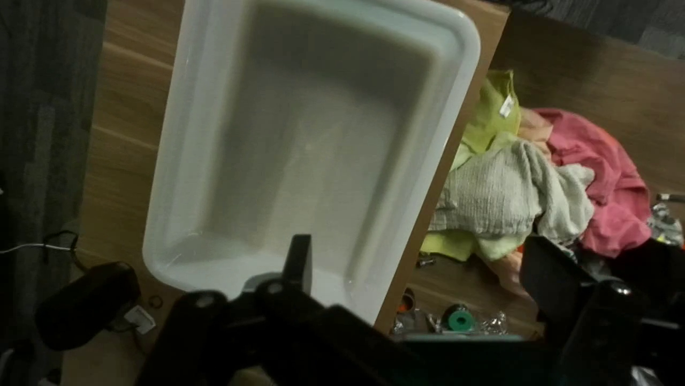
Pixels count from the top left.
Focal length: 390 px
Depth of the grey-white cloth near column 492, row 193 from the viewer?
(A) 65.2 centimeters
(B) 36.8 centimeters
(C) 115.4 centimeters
A
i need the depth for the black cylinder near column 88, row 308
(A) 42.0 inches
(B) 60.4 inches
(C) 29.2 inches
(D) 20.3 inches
C
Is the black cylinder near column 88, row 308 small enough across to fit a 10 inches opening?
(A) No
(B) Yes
B
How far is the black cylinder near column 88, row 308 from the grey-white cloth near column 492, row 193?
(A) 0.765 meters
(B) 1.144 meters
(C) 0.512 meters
A
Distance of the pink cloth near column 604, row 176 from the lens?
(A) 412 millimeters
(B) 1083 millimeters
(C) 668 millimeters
C
